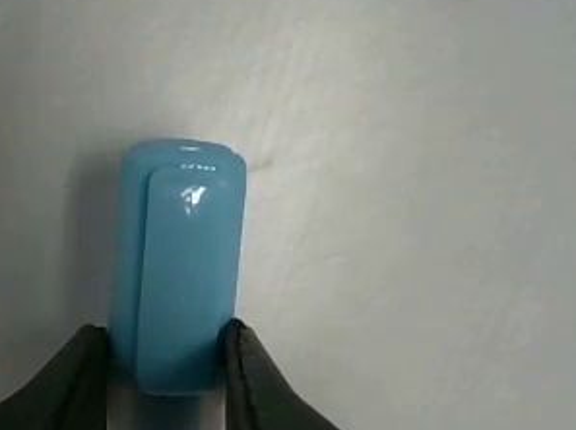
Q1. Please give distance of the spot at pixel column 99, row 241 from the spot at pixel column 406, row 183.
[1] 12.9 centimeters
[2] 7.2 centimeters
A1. [2] 7.2 centimeters

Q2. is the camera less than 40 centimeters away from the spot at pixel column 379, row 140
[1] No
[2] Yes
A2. [2] Yes

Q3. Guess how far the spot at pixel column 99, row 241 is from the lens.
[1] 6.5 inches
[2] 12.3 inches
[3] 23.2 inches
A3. [1] 6.5 inches

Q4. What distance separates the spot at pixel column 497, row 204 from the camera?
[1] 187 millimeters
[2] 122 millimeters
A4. [1] 187 millimeters

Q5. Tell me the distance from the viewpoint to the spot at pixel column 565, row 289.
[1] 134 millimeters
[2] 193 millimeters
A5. [2] 193 millimeters

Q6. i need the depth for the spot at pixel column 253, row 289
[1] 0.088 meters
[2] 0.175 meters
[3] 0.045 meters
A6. [2] 0.175 meters

